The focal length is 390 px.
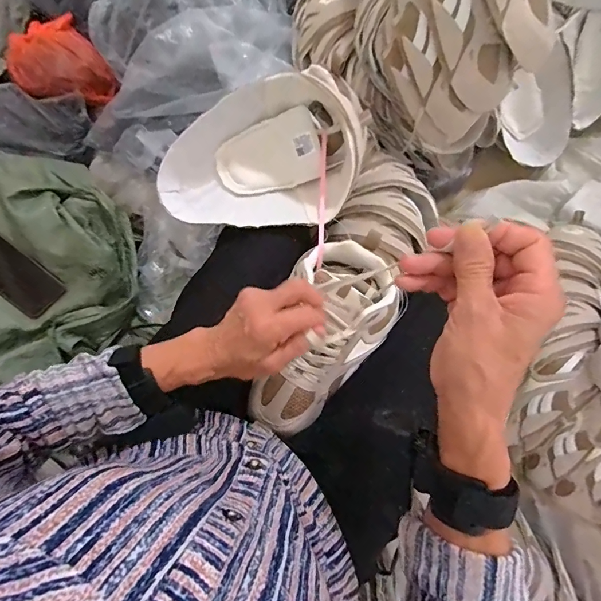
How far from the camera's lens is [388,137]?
74.4 centimetres

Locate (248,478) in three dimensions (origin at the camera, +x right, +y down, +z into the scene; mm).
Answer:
(-42, 146, 313)

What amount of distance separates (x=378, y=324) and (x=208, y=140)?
0.297 meters

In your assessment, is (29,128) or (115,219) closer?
(115,219)

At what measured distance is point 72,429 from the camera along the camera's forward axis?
329 millimetres

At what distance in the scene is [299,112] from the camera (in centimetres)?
47.3

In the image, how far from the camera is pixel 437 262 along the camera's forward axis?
0.826 ft

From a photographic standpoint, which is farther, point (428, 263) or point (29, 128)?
point (29, 128)

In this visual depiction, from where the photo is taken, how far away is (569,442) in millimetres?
670

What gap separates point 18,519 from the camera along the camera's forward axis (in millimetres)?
176

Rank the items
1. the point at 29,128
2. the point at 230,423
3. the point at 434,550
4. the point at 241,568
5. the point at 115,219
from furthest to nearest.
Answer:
the point at 29,128 → the point at 115,219 → the point at 230,423 → the point at 434,550 → the point at 241,568

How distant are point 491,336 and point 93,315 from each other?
663mm

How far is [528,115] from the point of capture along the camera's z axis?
0.827 meters

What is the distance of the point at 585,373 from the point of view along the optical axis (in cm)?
61.9

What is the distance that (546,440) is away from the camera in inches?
26.90

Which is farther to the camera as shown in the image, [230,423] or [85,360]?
[230,423]

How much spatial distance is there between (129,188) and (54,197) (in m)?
0.131

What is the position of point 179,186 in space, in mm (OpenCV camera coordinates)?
(-153, -143, 486)

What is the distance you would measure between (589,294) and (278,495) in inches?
25.71

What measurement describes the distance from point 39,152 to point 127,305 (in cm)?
42.4

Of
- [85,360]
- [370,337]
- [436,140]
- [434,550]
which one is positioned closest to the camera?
[434,550]

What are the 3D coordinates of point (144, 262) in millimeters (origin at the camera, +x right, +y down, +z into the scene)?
(-303, -74, 747)

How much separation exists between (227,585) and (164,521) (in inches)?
1.87
